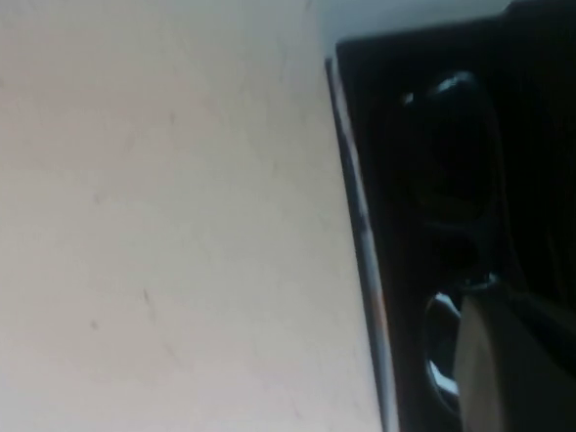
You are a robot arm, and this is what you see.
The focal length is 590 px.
(1) Which is the more distant of the surface at <504, 364> and the surface at <100, 206>?
Solution: surface at <100, 206>
(2) Is the gap between the camera and the surface at <49, 161> smaller than 20 in?
Solution: yes
(3) Looking at this photo, what's the depth of the surface at <172, 279>? [inches]
Solution: 9.2
(4) Between the surface at <172, 279> and the surface at <100, 206>, how far is it? [inches]
Solution: 1.6
(5) Work out how far the surface at <358, 297> is from the camera's viewpoint. [inches]
Solution: 9.1
